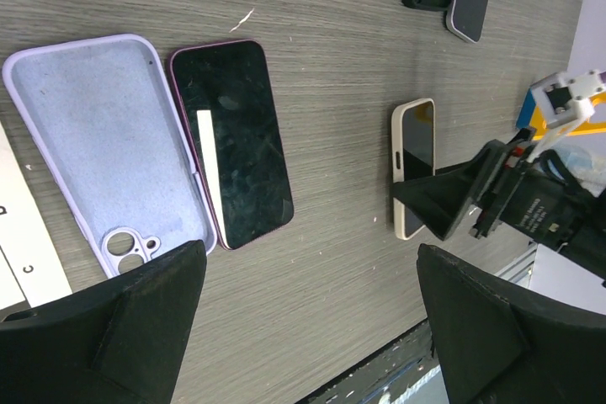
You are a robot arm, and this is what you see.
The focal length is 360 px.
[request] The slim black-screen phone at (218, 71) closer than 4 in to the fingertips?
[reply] No.
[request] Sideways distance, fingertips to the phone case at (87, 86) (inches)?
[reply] left 4.9
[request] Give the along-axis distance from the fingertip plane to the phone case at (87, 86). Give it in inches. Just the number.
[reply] 3.8
